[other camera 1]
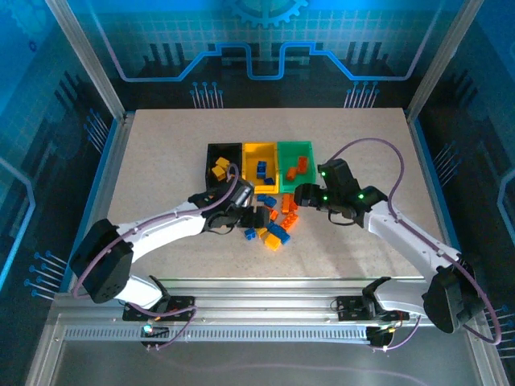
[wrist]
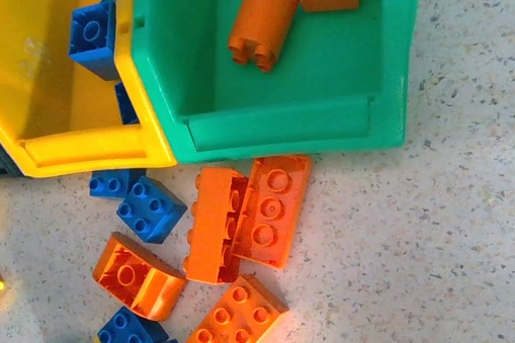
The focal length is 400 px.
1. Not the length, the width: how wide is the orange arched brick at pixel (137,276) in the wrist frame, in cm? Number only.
3.6
